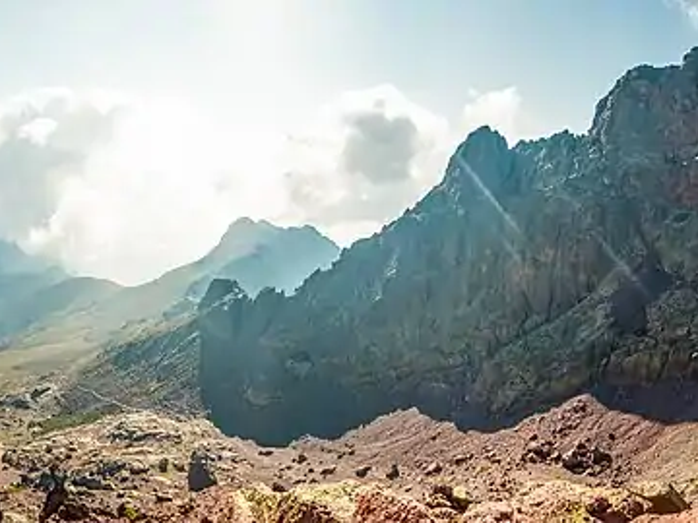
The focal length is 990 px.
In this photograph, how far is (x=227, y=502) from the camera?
4360 cm

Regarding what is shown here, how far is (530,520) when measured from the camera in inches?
1293

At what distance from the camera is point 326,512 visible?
112ft

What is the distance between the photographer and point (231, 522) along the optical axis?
3980cm

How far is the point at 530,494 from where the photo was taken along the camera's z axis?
37306 mm

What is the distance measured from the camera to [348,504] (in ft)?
114

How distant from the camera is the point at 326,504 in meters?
34.7
